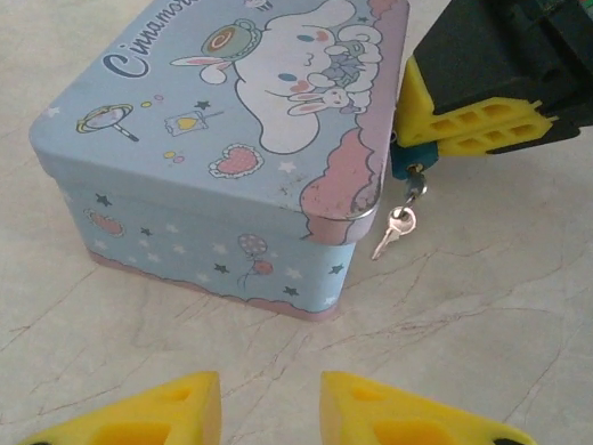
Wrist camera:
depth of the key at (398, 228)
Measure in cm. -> Estimated at 23.7 cm.
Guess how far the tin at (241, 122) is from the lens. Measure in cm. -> It's 16.8 cm away.
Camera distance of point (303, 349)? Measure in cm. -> The camera is 19.2 cm from point (303, 349).
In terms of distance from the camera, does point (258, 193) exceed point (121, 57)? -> nope
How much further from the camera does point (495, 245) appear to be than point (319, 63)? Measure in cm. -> That's about 4.0 cm.
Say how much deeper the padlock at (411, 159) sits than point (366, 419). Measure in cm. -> By about 14.5 cm.
